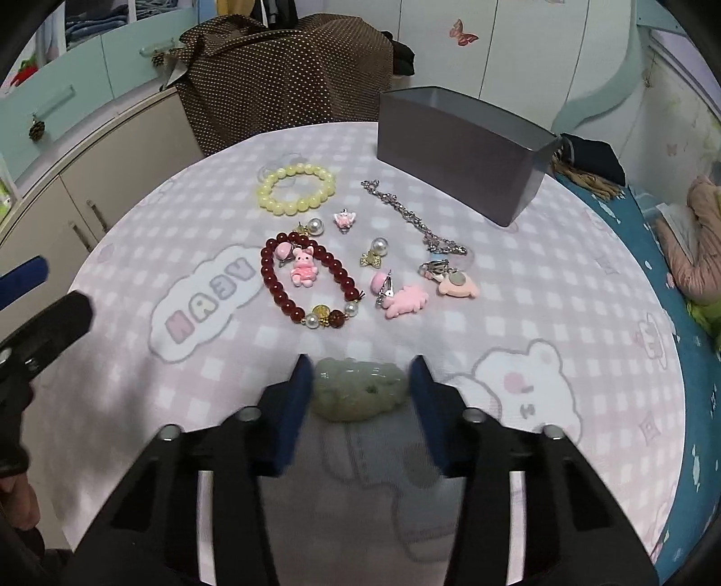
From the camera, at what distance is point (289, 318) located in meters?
0.144

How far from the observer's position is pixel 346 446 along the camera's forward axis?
4.18 inches

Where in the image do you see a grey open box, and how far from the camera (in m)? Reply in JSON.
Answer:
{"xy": [460, 149], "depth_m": 0.176}

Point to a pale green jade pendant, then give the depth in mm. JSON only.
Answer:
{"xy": [356, 392], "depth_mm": 114}

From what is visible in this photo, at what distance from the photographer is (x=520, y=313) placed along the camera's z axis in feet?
0.478

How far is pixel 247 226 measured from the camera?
18.9cm

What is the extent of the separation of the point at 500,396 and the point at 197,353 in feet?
0.520

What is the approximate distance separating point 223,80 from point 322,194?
66.8cm

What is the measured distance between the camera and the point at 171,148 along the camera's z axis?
1.977ft

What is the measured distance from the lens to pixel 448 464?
0.204 feet

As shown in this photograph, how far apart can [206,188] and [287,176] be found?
83 mm

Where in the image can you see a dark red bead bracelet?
(307,282)

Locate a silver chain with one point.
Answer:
(412, 217)

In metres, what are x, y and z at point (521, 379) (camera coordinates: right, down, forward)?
(0.083, 0.044, 0.122)

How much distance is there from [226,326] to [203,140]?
859mm

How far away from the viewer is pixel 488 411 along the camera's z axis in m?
0.113

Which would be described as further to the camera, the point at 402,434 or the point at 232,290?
the point at 232,290

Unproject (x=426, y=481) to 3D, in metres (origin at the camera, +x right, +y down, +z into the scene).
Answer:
(0.028, 0.079, 0.096)

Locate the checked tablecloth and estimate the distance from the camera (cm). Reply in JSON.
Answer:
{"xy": [541, 316], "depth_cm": 14.4}

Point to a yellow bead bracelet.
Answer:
(295, 189)

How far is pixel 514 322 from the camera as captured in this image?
5.59 inches

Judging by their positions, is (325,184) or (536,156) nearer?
(536,156)

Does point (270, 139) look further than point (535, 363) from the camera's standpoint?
Yes
